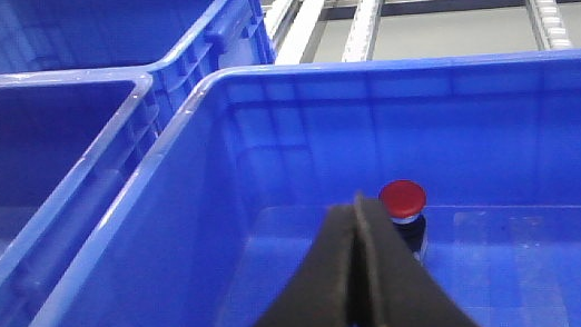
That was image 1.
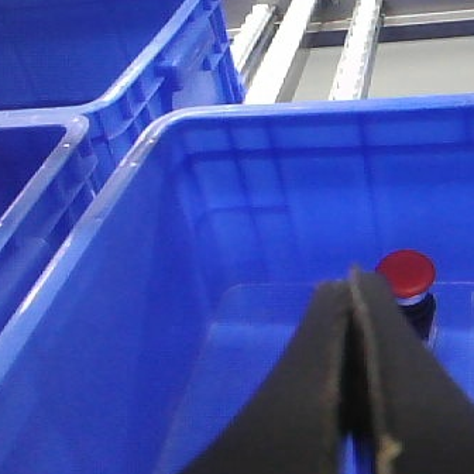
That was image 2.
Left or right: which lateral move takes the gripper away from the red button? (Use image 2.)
Left
